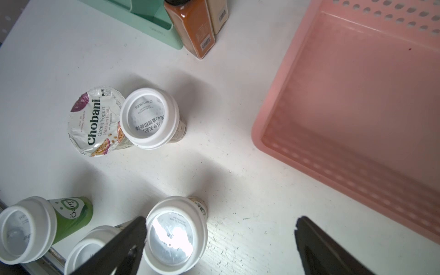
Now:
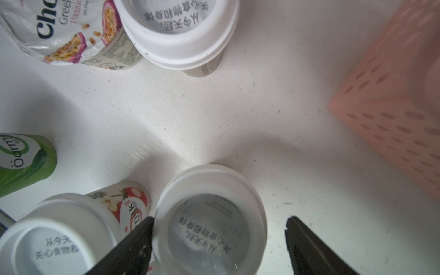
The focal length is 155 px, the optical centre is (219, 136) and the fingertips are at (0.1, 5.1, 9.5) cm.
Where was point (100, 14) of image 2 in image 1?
[116, 127]
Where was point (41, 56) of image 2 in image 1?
[89, 154]
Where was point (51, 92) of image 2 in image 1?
[91, 168]
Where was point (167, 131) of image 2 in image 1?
[159, 180]
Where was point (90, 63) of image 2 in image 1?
[112, 151]
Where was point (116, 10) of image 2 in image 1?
[121, 129]
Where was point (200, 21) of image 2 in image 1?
[160, 125]
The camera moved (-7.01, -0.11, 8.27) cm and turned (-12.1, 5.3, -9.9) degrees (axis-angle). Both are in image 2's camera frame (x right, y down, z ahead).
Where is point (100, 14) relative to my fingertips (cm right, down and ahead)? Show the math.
Match in image 1: (116, 127)
Lens distortion: small, but non-square pixels can throw off triangulation
Estimated depth ≈ 10.5 cm
Right of the camera ≈ -8.1 cm
Down from the camera ≈ -7.8 cm
From the fingertips = (right, down, depth) - fingertips = (-8.1, -7.8, 10.5) - (0.1, 5.1, 9.5) = (-8.2, -12.9, 1.0) cm
If I closed now, would that point be between the fingertips? no
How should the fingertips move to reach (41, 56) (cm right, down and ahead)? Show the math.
Match in image 1: (89, 154)
Lens distortion: small, but non-square pixels can throw off triangulation
Estimated depth ≈ 10.5 cm
Right of the camera ≈ -12.2 cm
Down from the camera ≈ -5.1 cm
From the fingertips = (right, down, depth) - fingertips = (-12.2, -5.1, 10.5) - (0.1, 5.1, 9.5) = (-12.3, -10.2, 1.0) cm
If I closed now, would that point be between the fingertips? no
